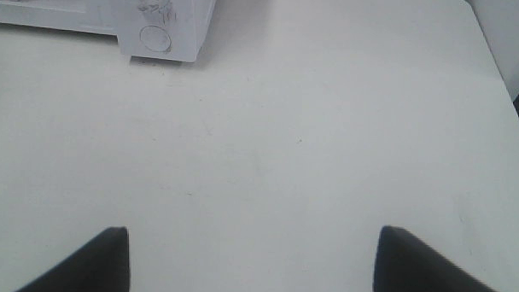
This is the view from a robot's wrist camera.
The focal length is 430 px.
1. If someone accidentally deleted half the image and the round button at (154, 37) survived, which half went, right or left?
right
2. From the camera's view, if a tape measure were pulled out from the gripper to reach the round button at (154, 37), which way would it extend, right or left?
left
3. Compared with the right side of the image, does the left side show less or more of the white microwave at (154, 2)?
more
